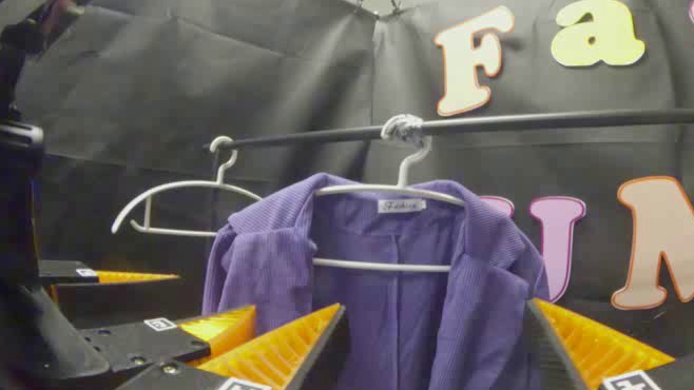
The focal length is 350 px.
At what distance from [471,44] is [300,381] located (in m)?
0.986

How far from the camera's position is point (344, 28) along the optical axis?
1.046 metres

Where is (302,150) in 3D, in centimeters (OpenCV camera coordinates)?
(-11.6, -12.5, 84.3)

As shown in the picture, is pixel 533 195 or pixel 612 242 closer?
pixel 612 242

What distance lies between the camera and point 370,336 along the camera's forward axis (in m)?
0.365

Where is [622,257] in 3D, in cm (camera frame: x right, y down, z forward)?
(49.9, 15.1, 46.3)

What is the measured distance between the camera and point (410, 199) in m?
0.359

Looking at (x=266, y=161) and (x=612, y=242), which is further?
(x=266, y=161)

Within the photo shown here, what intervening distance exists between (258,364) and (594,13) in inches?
38.07

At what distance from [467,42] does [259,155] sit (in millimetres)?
678

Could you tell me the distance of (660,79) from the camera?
42.8cm

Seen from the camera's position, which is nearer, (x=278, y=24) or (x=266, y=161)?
(x=266, y=161)

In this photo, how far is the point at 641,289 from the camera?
422 millimetres

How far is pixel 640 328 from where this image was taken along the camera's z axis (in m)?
0.406

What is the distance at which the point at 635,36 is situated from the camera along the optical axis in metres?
0.471

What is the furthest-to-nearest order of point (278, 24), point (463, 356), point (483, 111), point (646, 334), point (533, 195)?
point (278, 24), point (483, 111), point (533, 195), point (646, 334), point (463, 356)

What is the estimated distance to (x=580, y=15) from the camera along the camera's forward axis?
58.2 cm

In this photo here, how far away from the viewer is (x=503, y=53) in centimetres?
74.4

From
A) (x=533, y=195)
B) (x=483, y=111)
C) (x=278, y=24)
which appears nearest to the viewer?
(x=533, y=195)

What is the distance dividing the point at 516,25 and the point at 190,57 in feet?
2.929

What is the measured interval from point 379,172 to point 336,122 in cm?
20.3

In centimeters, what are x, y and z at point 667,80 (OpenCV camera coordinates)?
(64.3, -26.4, 41.6)

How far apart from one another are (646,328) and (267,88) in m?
1.076
